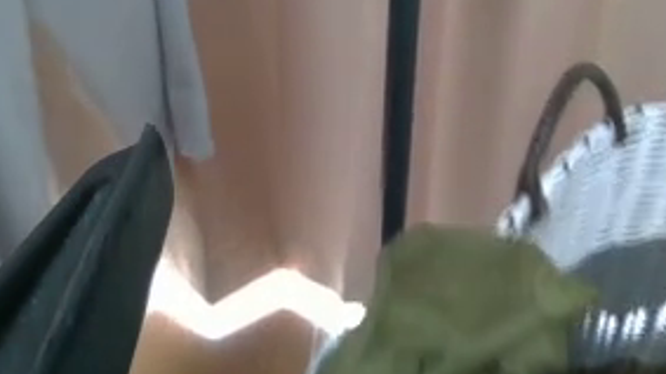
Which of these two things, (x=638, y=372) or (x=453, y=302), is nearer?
(x=453, y=302)

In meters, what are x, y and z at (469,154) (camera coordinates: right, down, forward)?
(0.176, -0.042, 0.968)

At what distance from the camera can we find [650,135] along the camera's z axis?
65.0cm

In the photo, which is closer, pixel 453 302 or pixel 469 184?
pixel 453 302

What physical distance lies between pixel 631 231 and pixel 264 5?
45.7 centimetres

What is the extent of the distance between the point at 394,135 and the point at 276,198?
0.334 m

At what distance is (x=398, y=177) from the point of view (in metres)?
0.767

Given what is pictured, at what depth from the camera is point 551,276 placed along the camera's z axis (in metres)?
0.431

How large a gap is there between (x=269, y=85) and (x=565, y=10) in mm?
351

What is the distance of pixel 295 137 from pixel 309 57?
4.44 inches

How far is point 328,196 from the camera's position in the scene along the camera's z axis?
3.377 ft

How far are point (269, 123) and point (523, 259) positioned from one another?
56.1 cm

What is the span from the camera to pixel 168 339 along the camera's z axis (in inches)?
38.97

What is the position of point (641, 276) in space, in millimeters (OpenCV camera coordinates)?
(307, 89, 738)

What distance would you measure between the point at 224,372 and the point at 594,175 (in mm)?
533

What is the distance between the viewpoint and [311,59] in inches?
35.49

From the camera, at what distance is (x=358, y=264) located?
1051mm

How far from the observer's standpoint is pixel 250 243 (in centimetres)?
105.7

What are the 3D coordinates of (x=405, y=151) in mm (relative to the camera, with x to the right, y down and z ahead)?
(73, -34, 743)

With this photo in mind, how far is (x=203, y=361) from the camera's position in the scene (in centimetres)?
96.1
